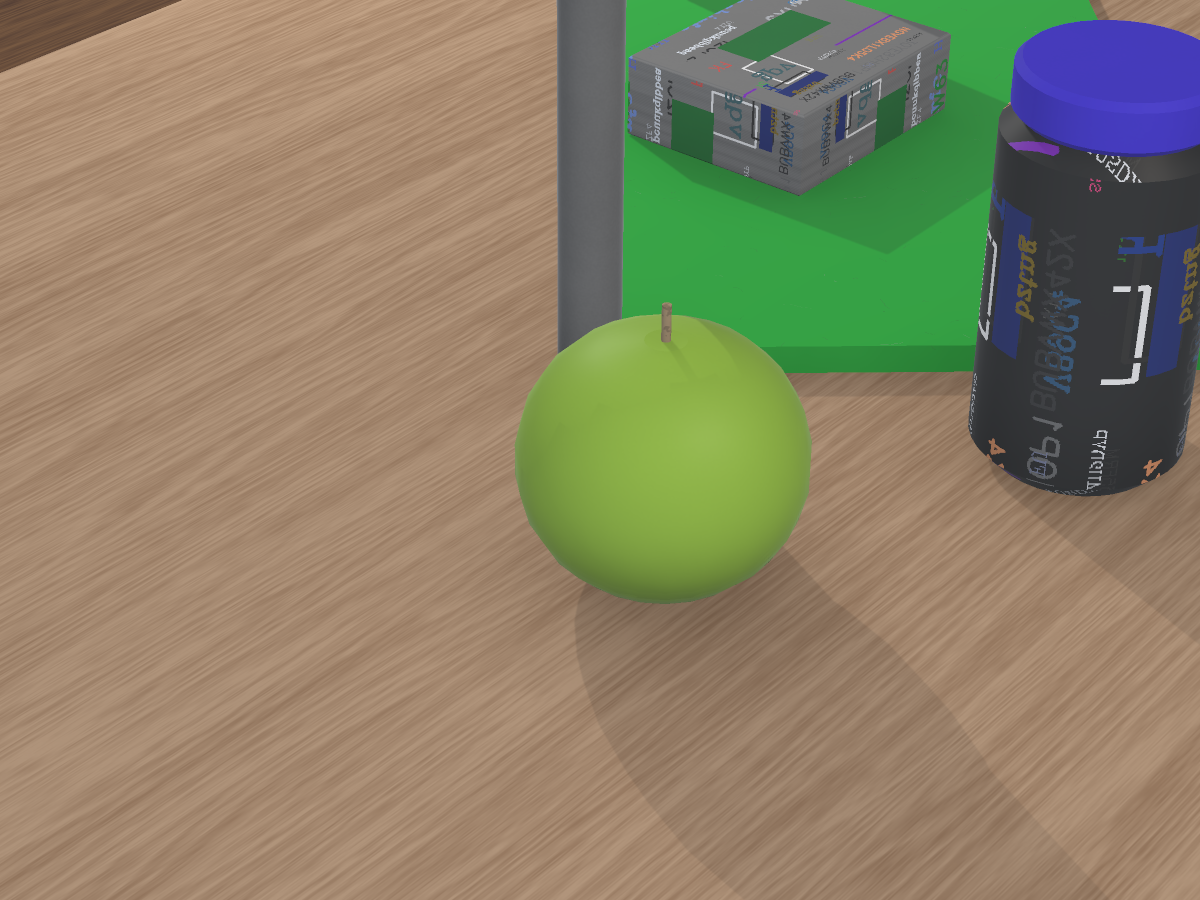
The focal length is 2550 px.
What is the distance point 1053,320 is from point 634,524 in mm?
133

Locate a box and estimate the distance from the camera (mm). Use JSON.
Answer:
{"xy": [788, 87], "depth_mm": 839}

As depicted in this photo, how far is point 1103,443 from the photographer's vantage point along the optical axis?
69.1 cm

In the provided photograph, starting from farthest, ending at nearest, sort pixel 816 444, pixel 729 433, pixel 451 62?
pixel 451 62 → pixel 816 444 → pixel 729 433

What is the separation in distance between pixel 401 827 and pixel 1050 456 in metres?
0.22

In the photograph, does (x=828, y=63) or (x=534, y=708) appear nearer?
(x=534, y=708)

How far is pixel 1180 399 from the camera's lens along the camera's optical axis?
69.5 centimetres

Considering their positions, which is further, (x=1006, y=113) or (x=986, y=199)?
(x=986, y=199)

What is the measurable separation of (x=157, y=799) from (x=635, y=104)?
354 mm

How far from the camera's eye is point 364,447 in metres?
0.73

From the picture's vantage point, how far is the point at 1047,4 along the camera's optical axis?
97.2 centimetres

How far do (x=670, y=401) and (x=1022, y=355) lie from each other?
0.12m

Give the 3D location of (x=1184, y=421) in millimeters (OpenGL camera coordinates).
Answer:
(162, 8, -705)

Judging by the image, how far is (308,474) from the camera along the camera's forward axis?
714mm

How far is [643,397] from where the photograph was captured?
2.048 feet

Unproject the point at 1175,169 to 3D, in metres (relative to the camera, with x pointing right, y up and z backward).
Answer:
(0.147, 0.071, -0.650)

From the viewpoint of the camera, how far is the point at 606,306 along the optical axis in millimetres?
738

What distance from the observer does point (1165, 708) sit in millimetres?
629
